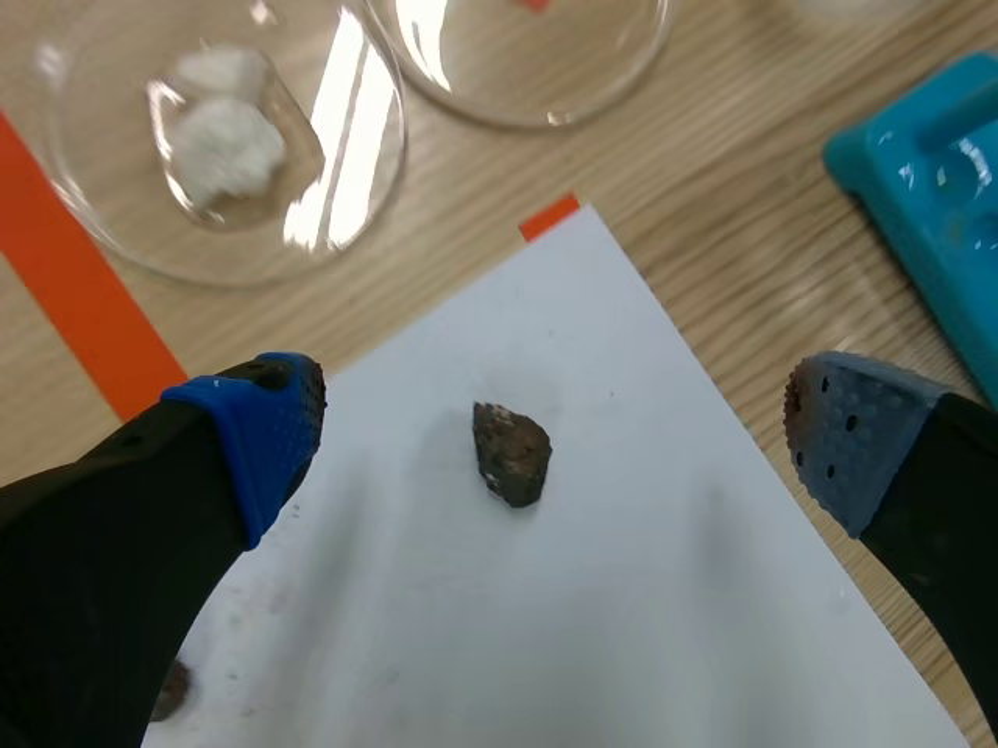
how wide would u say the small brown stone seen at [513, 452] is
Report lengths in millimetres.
My estimate is 18 millimetres.

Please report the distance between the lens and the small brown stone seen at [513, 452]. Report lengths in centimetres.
That's 14.9 centimetres.

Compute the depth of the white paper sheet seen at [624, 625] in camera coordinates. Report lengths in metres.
About 0.169 metres.

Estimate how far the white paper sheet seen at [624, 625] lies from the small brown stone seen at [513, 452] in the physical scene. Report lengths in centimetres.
Around 6.2 centimetres.

